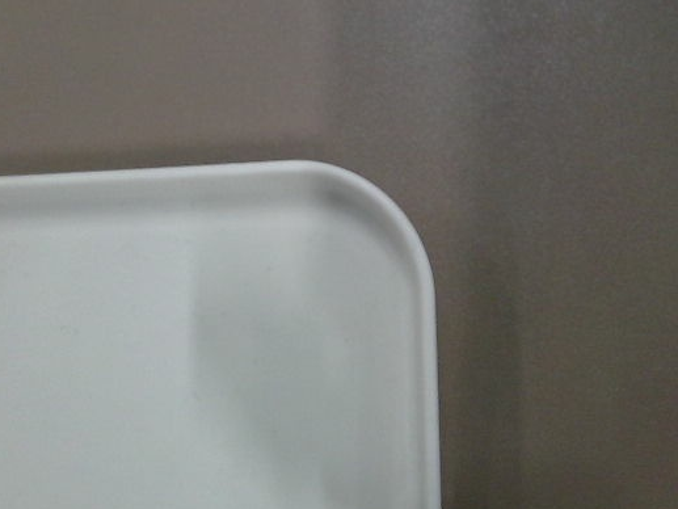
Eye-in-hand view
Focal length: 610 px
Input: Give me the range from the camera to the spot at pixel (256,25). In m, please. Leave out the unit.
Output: 0.17
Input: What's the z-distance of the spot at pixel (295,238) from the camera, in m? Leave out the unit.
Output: 0.16
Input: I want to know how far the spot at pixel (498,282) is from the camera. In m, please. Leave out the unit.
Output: 0.15
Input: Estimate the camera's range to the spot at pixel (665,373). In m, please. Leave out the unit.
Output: 0.15
